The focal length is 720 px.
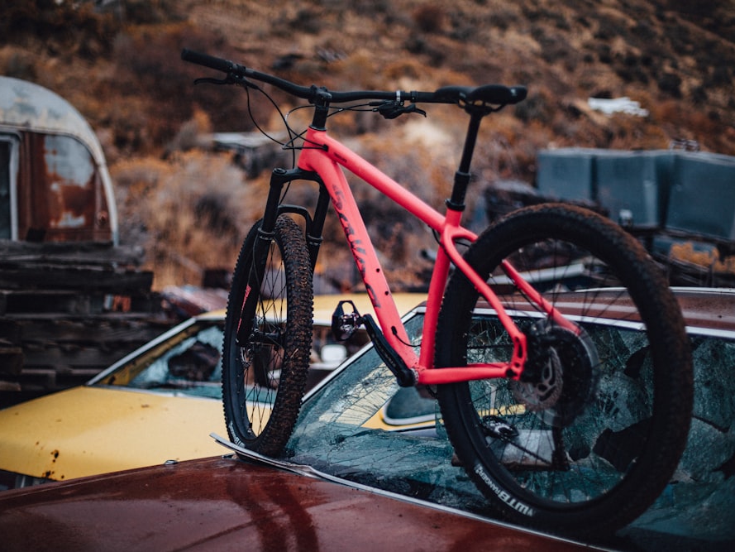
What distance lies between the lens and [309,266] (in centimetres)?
264

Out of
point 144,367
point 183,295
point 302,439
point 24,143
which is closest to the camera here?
point 302,439

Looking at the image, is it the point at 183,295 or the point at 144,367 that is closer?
the point at 144,367

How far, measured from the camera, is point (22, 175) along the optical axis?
6995 mm

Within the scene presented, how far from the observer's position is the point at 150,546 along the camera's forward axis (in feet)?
5.14

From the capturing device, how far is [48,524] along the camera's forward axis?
1.68 metres

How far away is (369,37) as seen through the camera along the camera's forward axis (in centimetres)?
2912

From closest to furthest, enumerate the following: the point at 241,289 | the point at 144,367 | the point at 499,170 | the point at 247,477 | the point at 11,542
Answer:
the point at 11,542
the point at 247,477
the point at 241,289
the point at 144,367
the point at 499,170

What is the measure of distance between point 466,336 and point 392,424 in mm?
2090

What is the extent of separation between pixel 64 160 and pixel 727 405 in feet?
22.5

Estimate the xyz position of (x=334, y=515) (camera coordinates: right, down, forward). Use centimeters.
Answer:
(-8, 59, 178)

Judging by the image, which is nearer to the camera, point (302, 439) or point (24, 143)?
point (302, 439)

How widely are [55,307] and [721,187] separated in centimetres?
1074

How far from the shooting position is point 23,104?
7003 millimetres

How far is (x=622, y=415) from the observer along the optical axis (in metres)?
2.10

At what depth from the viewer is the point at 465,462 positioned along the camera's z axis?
1.96m

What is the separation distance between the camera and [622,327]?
210cm

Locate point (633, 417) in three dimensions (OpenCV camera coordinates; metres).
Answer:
(0.77, 0.41, 2.09)

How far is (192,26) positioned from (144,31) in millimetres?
1921

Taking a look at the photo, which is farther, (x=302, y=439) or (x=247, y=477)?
(x=302, y=439)

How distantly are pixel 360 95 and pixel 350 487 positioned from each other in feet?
4.53

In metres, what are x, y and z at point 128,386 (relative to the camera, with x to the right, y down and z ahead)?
(-1.49, 0.69, 4.48)

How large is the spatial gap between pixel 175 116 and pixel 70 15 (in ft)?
19.3
